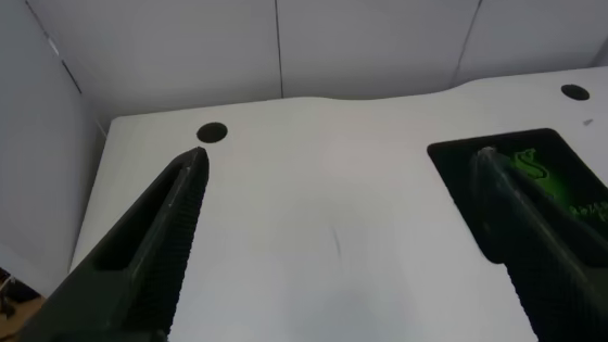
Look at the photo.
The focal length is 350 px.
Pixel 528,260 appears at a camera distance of 8.8 cm.
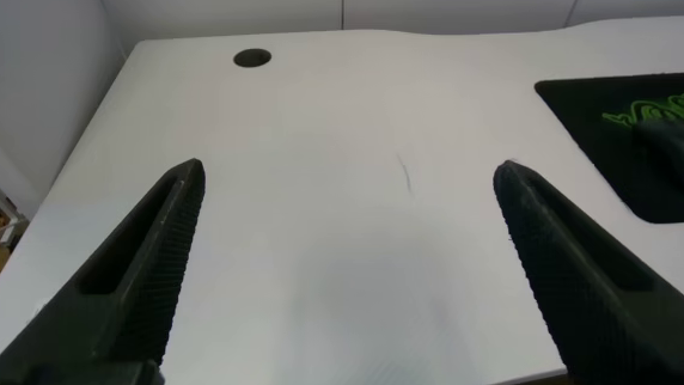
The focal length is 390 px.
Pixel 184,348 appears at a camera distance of 28.8 cm.
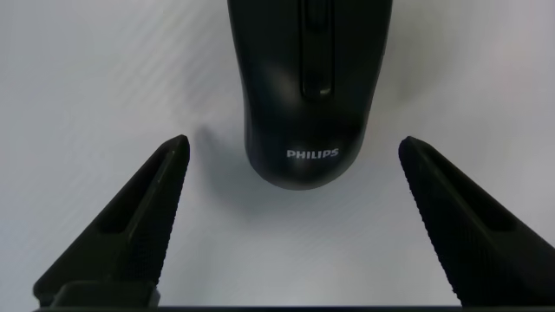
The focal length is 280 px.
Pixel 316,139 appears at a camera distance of 9.9 cm.
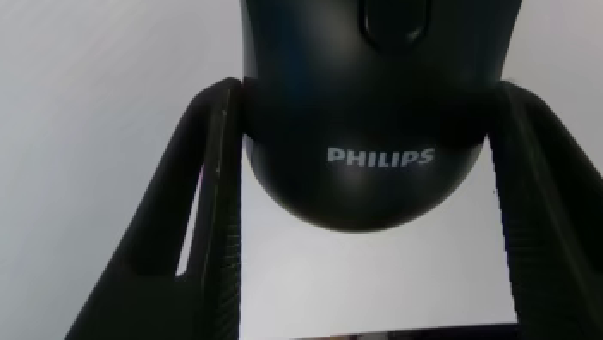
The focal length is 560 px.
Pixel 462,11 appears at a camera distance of 9.3 cm.
